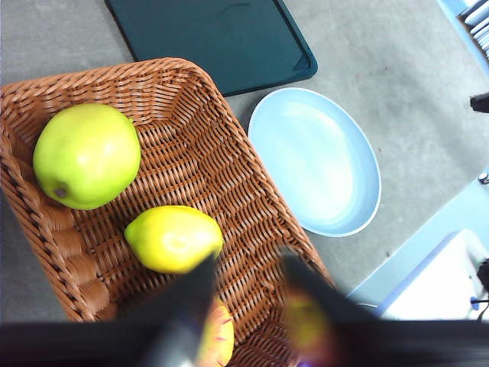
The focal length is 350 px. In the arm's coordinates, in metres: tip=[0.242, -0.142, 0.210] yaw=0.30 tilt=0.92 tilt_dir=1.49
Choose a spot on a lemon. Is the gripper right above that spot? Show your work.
Lemon: pixel (170, 237)
Spot straight below the gripper: (146, 314)
Offset right in the picture ≈ -0.001 m
Offset up in the picture ≈ 0.047 m
Picture right, in the arm's axes = (cos(yaw), sin(yaw)) = (cos(0.30), sin(0.30)) = (0.955, 0.296)
Picture up, in the arm's axes = (-sin(yaw), cos(yaw)) = (-0.296, 0.955)
Move = offset right × picture right + offset up × picture up = -0.001 × (0.955, 0.296) + 0.047 × (-0.296, 0.955) = (-0.015, 0.045) m
New position = tip + move = (0.242, -0.142) + (-0.015, 0.045) = (0.227, -0.097) m
Length of the move = √((-0.015)² + 0.045²) = 0.047 m
Lined up (within 0.02 m)? 0.047 ≥ 0.02, so no
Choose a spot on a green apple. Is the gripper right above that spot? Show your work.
Green apple: pixel (87, 151)
Spot straight below the gripper: (146, 314)
Offset right in the picture ≈ -0.069 m
Offset up in the picture ≈ 0.096 m
Picture right, in the arm's axes = (cos(yaw), sin(yaw)) = (cos(0.30), sin(0.30)) = (0.955, 0.296)
Picture up, in the arm's axes = (-sin(yaw), cos(yaw)) = (-0.296, 0.955)
Move = offset right × picture right + offset up × picture up = -0.069 × (0.955, 0.296) + 0.096 × (-0.296, 0.955) = (-0.094, 0.071) m
New position = tip + move = (0.242, -0.142) + (-0.094, 0.071) = (0.148, -0.071) m
Length of the move = √((-0.094)² + 0.071²) = 0.118 m
Lined up (within 0.02 m)? 0.118 ≥ 0.02, so no
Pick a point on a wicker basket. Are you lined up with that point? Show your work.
Wicker basket: pixel (201, 164)
Spot straight below the gripper: (146, 314)
Offset right in the picture ≈ 0.034 m
Offset up in the picture ≈ 0.147 m
Picture right, in the arm's axes = (cos(yaw), sin(yaw)) = (cos(0.30), sin(0.30)) = (0.955, 0.296)
Picture up, in the arm's axes = (-sin(yaw), cos(yaw)) = (-0.296, 0.955)
Move = offset right × picture right + offset up × picture up = 0.034 × (0.955, 0.296) + 0.147 × (-0.296, 0.955) = (-0.011, 0.150) m
New position = tip + move = (0.242, -0.142) + (-0.011, 0.150) = (0.231, 0.008) m
Length of the move = √((-0.011)² + 0.150²) = 0.150 m
Lined up (within 0.02 m)? 0.150 ≥ 0.02, so no
